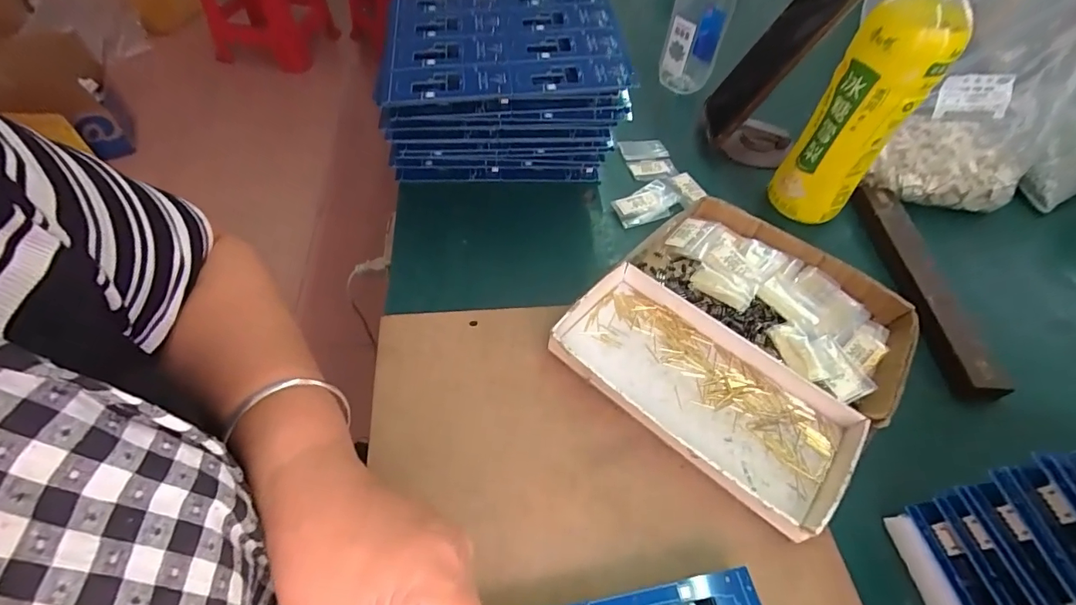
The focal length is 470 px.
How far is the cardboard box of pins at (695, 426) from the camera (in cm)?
33.9
